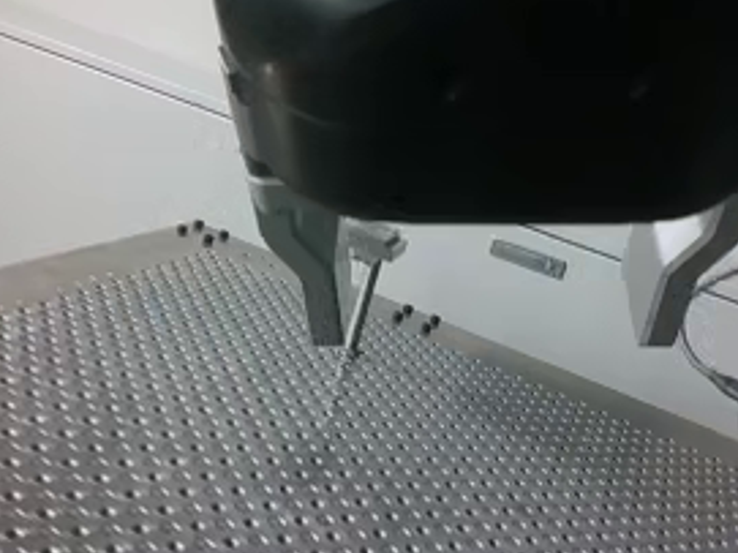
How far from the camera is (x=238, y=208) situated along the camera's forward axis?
1383mm

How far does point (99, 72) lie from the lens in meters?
1.42

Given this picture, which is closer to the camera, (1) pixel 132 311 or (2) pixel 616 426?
(1) pixel 132 311

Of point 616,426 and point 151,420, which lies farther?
point 616,426

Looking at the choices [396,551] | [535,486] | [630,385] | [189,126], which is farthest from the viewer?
[189,126]

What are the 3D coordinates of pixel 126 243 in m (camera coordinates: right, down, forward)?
(-0.220, -0.030, 0.777)

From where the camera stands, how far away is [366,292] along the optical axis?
666 mm

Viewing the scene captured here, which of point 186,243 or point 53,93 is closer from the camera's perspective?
point 186,243

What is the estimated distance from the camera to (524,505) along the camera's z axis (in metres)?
0.53

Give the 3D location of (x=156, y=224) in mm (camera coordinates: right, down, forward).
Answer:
(-361, -88, 1448)

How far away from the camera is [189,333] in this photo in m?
0.64

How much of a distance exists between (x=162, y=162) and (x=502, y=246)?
0.59 meters

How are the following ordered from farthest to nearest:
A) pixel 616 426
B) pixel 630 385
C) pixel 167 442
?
pixel 630 385
pixel 616 426
pixel 167 442

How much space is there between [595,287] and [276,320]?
647 millimetres

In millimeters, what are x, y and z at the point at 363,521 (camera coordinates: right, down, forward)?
(-3, 139, 471)

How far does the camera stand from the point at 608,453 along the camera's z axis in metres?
0.64

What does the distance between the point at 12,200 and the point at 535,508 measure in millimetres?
1293

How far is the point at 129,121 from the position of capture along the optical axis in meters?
1.42

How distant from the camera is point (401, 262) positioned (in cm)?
130.6

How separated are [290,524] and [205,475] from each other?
2.32 inches

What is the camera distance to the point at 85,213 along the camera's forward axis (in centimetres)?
149.6

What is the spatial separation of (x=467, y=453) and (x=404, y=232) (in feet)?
2.42

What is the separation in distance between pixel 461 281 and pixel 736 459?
0.62m
